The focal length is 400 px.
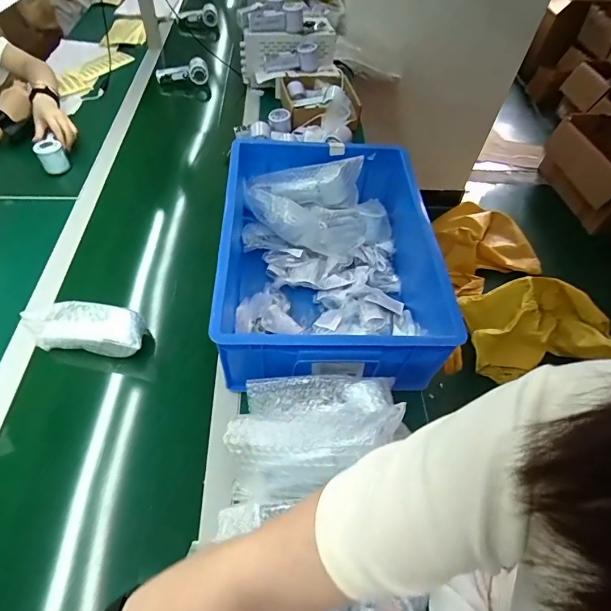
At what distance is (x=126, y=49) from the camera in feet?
4.453

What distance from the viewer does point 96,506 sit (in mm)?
868

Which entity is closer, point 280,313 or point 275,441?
point 275,441

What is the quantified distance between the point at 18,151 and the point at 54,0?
1.010 meters

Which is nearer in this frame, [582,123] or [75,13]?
[75,13]

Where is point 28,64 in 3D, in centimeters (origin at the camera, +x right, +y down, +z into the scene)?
(-73.0, -63.6, 105.6)

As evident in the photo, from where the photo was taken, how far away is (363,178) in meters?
0.846

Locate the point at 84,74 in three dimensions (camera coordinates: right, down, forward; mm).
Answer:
(-669, -698, 1212)

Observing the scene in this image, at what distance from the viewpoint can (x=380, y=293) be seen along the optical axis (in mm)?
746

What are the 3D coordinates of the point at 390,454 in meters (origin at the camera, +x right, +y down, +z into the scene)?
(0.053, 0.094, 0.253)

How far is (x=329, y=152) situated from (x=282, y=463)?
23.92 inches

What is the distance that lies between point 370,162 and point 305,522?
2.363 feet

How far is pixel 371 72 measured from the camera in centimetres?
134.6

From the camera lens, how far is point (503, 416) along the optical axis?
190 mm

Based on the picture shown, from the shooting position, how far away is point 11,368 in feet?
2.054

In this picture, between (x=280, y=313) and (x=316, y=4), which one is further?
(x=316, y=4)

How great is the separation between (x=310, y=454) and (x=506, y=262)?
1.737 m

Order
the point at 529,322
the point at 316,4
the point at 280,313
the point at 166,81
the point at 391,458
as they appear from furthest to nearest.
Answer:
the point at 529,322 > the point at 316,4 > the point at 166,81 > the point at 280,313 > the point at 391,458

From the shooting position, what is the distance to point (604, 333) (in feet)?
5.006

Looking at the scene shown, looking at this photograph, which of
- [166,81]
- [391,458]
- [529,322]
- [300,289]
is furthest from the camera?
[529,322]

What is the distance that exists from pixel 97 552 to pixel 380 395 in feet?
2.476

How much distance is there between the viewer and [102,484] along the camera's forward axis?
2.864 feet

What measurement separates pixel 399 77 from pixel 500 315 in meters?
0.976
